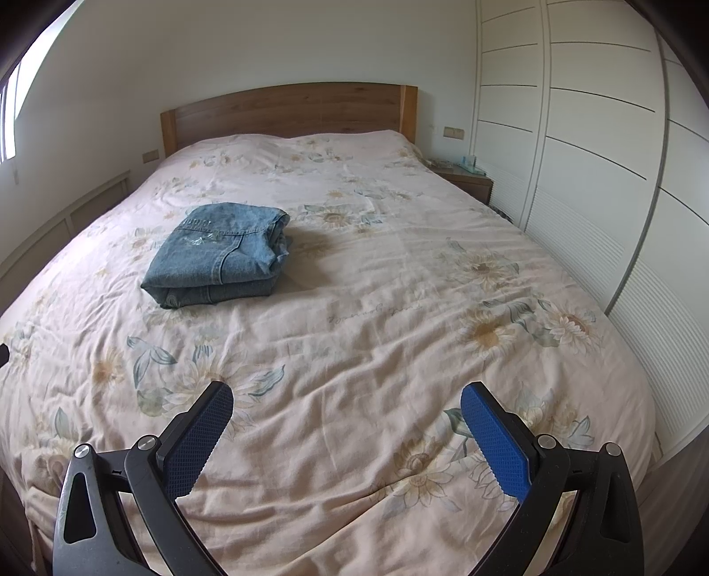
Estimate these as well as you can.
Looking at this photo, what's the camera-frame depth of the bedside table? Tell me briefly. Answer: Somewhere near 152.6 cm.
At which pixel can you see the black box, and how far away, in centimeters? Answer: I can't tell, because I don't see any black box.
